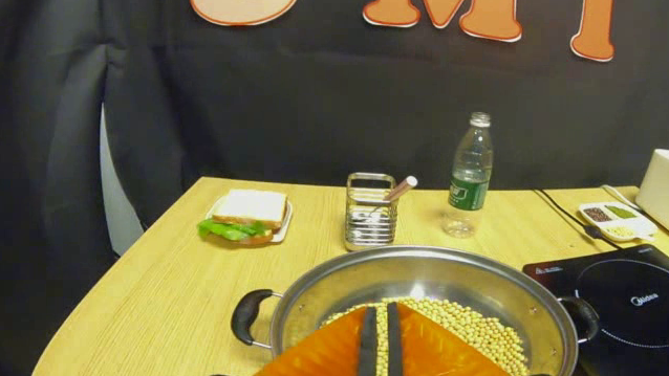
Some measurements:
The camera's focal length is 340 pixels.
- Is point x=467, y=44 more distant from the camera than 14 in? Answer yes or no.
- Yes
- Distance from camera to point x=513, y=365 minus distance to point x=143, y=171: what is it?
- Just about -22.4 in.
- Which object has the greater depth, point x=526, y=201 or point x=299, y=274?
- Point x=526, y=201 is farther.
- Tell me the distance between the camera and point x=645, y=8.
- About 19.4 in from the camera.
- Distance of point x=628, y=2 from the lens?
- It's roughly 19.7 in from the lens.
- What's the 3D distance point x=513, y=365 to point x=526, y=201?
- approx 18.3 in
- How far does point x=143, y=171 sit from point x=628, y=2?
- Around 57.0 in.
